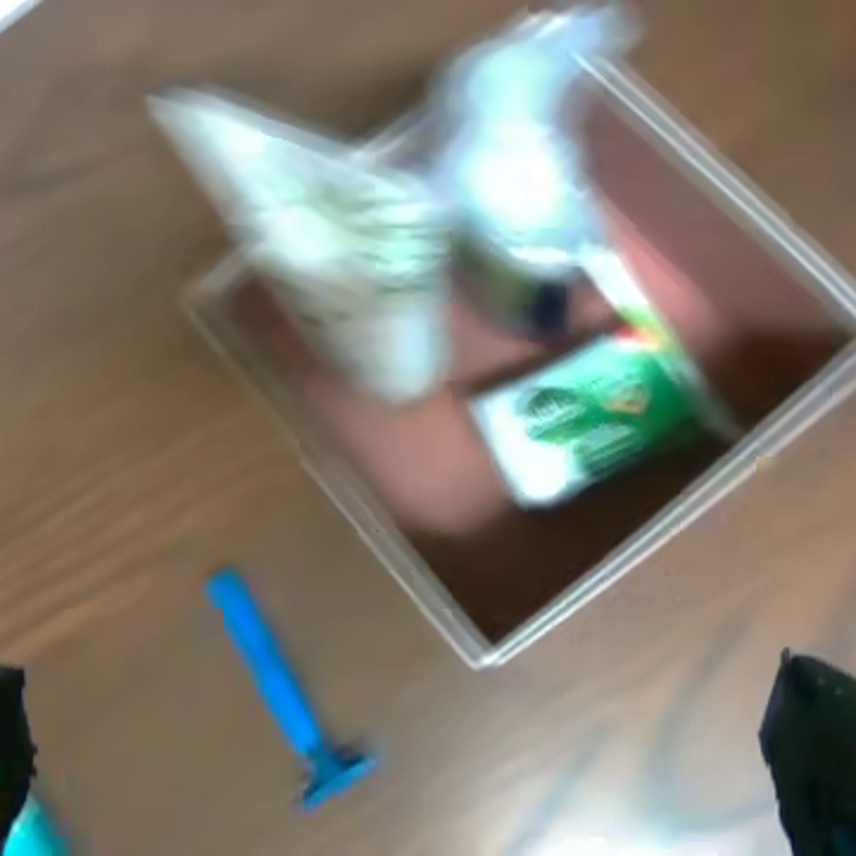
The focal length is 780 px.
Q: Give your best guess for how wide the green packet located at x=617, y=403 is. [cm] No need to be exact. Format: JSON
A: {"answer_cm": 6}
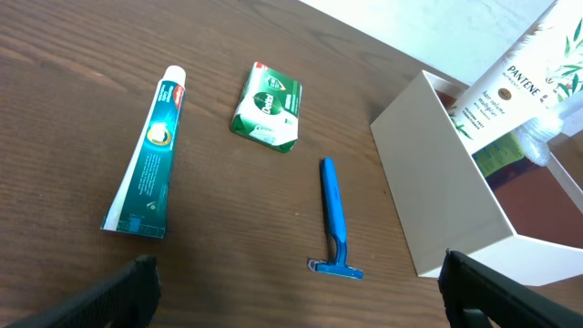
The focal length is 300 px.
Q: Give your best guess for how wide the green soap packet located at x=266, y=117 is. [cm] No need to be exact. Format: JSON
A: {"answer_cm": 5}
